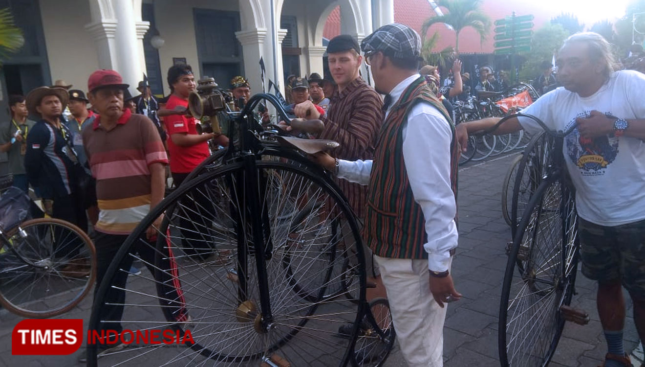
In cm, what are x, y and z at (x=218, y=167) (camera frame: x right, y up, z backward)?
(-44, 7, -202)

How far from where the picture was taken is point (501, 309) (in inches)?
88.3

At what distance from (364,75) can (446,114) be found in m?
10.2

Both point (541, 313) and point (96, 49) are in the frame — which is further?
point (96, 49)

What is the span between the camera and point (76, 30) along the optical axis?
31.0 ft

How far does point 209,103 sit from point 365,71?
10.1 metres

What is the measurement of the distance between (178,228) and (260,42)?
8.88 metres

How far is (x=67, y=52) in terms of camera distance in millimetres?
9328

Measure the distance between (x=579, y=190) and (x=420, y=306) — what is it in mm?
1290

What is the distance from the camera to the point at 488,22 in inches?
813

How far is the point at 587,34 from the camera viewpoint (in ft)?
8.42

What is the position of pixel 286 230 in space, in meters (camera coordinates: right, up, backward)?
(-0.18, -0.23, -2.36)

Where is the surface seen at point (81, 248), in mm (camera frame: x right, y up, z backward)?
(-2270, -611, -4496)

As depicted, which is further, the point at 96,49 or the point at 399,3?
the point at 399,3

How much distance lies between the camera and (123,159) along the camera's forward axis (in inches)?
122

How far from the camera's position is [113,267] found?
170 cm

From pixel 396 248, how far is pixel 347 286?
2.22 ft

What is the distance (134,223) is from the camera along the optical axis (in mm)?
3158

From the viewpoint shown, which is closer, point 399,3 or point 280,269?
point 280,269

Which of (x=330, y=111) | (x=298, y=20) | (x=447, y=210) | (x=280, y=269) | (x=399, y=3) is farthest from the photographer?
(x=399, y=3)

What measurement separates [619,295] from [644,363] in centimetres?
42

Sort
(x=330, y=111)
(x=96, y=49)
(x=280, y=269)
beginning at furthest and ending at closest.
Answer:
(x=96, y=49)
(x=330, y=111)
(x=280, y=269)

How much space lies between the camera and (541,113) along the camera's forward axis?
2.80 metres
